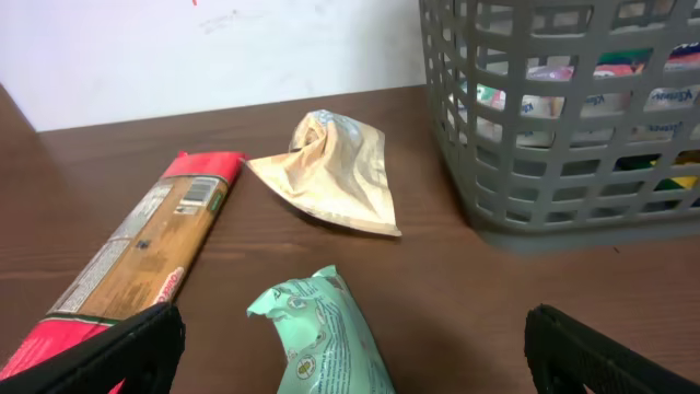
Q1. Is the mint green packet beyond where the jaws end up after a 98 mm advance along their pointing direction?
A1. no

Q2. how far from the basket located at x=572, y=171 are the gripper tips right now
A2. 217 mm

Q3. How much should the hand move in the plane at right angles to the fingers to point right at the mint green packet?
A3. left: 10 mm, then down: 96 mm

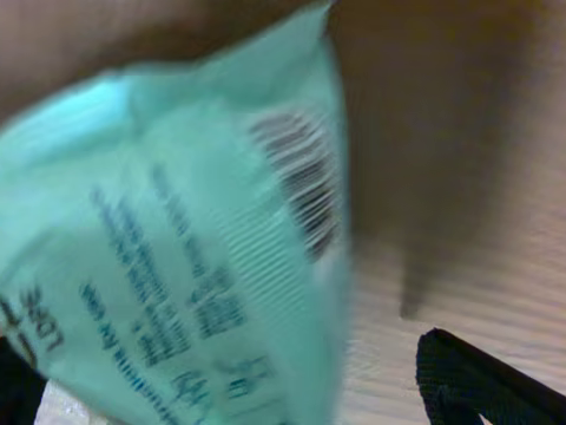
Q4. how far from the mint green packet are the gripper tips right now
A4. 56 mm

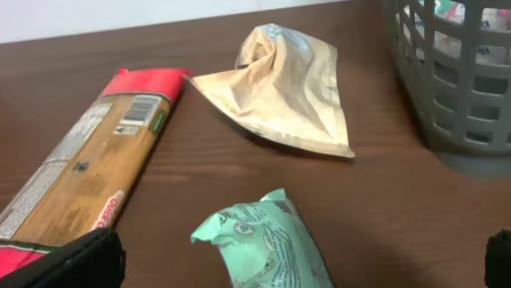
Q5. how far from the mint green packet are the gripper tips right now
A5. 144 mm

